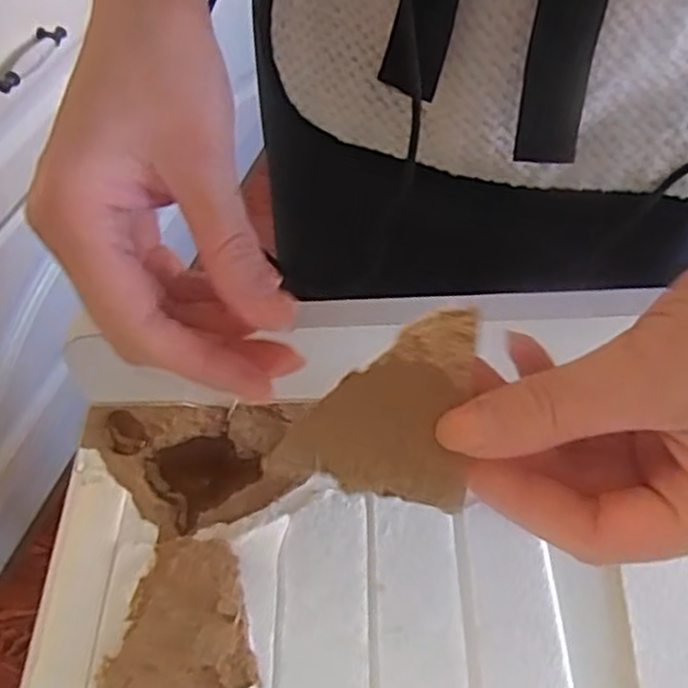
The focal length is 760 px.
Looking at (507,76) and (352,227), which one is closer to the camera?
(507,76)

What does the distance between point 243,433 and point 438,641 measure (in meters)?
0.110

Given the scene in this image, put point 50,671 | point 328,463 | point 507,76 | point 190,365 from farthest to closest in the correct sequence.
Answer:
point 507,76 → point 50,671 → point 190,365 → point 328,463

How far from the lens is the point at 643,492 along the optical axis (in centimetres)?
19.7

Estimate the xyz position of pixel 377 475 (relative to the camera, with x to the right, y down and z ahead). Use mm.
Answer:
(9, 35, 206)

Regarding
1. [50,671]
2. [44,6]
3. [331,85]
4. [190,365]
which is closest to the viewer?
[190,365]

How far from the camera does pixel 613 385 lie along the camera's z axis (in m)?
0.189

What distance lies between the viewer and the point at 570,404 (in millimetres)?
193

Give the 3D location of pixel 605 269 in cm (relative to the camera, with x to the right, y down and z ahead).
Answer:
(16.1, -4.6, 46.5)

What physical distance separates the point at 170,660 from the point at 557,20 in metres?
0.302

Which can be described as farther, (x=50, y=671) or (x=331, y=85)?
(x=331, y=85)

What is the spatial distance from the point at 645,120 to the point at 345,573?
28.6 cm

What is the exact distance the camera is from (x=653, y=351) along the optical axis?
18.5 centimetres

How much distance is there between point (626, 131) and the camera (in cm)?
40.4

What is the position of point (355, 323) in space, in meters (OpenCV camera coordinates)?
(0.005, -0.008, 0.284)

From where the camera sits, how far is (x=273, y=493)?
0.973 feet

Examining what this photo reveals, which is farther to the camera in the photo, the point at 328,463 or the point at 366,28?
the point at 366,28

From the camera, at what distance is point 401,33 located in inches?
14.40

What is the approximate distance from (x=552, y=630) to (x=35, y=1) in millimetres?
847

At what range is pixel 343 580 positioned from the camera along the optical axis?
0.272 meters

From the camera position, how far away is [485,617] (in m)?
0.262

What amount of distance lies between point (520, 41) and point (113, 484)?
0.901ft

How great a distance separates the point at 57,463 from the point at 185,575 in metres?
0.909
